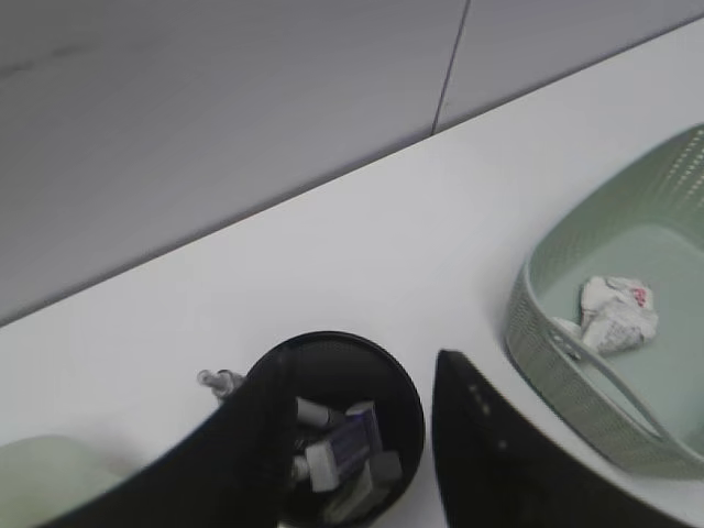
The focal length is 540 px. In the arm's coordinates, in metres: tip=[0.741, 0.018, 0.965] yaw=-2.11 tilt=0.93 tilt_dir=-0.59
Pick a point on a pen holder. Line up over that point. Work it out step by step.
Pen holder: pixel (330, 424)
Where the gripper would land: (337, 474)
Offset right in the picture ≈ -0.003 m
Offset up in the picture ≈ 0.021 m
Picture right, in the arm's axes = (cos(yaw), sin(yaw)) = (cos(-2.11), sin(-2.11)) = (-0.513, -0.858)
Picture up, in the arm's axes = (-sin(yaw), cos(yaw)) = (0.858, -0.513)
Move = offset right × picture right + offset up × picture up = -0.003 × (-0.513, -0.858) + 0.021 × (0.858, -0.513) = (0.020, -0.008) m
Goal = tip + move = (0.741, 0.018) + (0.020, -0.008) = (0.761, 0.010) m
Length of the move = √(0.020² + (-0.008)²) = 0.022 m
Lined up before moving (within 0.02 m)? 0.022 ≥ 0.02, so no
